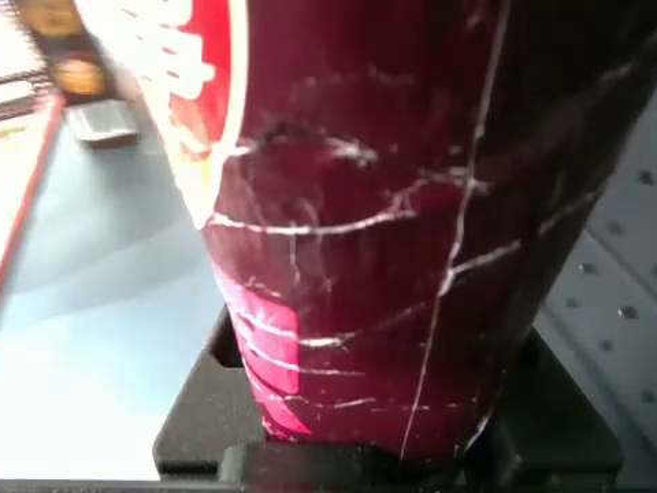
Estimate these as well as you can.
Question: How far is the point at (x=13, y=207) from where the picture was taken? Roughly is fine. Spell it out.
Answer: three hundred fourteen millimetres

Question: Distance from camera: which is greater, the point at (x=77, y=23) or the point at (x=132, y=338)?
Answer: the point at (x=77, y=23)

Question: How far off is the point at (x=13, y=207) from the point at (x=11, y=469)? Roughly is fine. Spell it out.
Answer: one hundred ninety millimetres

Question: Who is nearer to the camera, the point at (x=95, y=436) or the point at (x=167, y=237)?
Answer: the point at (x=95, y=436)

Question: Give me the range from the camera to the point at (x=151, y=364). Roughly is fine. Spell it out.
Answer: two hundred twenty-six millimetres

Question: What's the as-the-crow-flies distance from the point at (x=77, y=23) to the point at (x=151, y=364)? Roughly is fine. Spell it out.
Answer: two hundred thirty-one millimetres

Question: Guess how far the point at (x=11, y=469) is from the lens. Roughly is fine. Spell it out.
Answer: one hundred ninety-five millimetres

